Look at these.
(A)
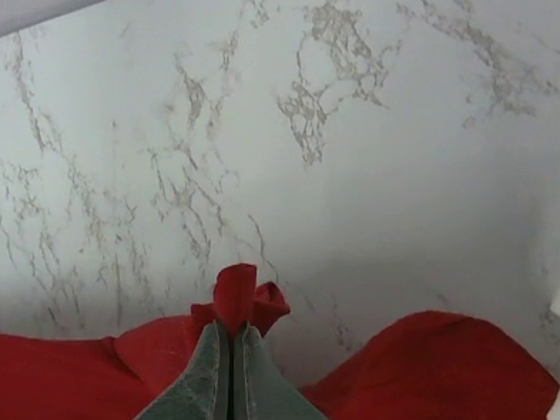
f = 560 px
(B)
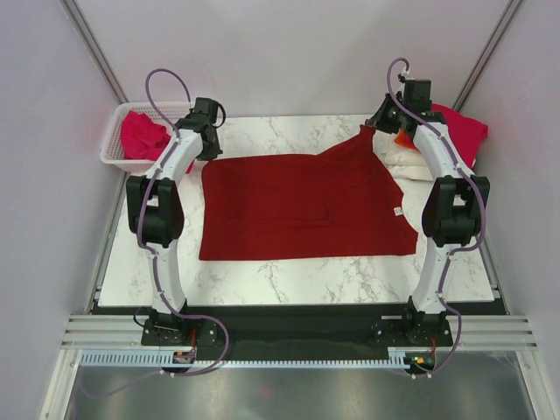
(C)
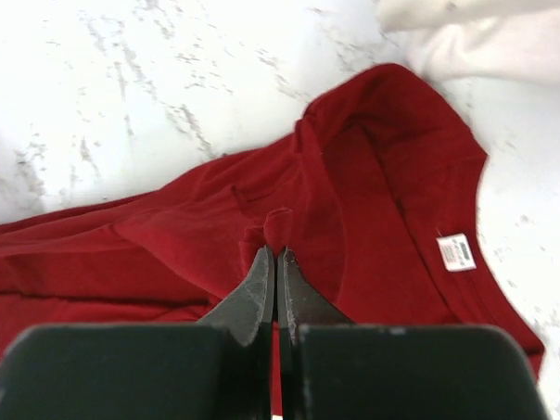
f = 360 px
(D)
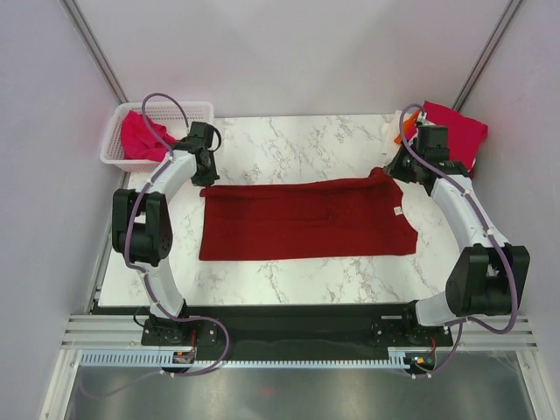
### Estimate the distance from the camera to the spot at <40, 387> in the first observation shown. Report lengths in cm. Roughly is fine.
38

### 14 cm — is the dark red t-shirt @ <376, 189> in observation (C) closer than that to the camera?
no

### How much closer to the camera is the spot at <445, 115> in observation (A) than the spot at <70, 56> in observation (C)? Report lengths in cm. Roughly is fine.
11

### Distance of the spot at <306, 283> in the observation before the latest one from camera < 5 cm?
no

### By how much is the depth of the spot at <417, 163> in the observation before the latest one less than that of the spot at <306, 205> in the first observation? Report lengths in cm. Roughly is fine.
6

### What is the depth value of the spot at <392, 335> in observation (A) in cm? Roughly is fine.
29

